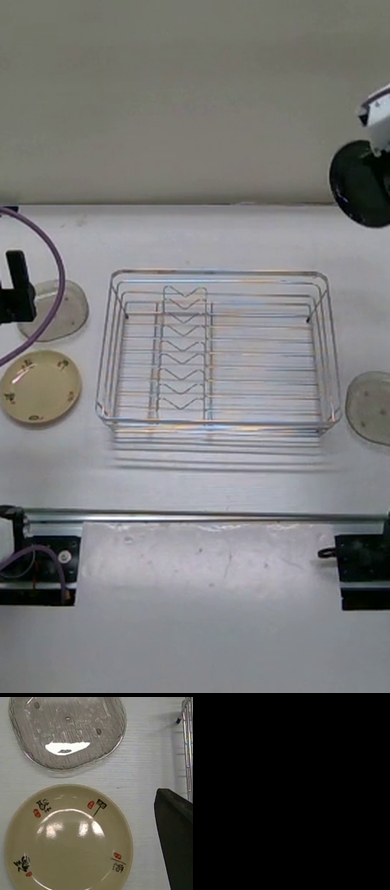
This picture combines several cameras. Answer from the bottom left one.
Give the 3D distance separating the spot at pixel (x=110, y=864) and the cream plate seen at (x=67, y=848).

2.2 inches

The cream plate seen at (x=67, y=848) is how far from the camera?

15.5 inches

How far does the spot at pixel (x=50, y=746) lie from the point of view of this shot?

16.1 inches

Camera distance of the spot at pixel (x=9, y=709)?

16.2 inches

What's the 3D distance the spot at pixel (x=50, y=746) to the spot at pixel (x=168, y=702)?

6.8 inches

Measure the straight-line distance from the spot at pixel (x=155, y=764) to the spot at pixel (x=175, y=745).

1.6 inches

What's the z-distance of the spot at pixel (x=109, y=880) from the camera?

15.4 inches

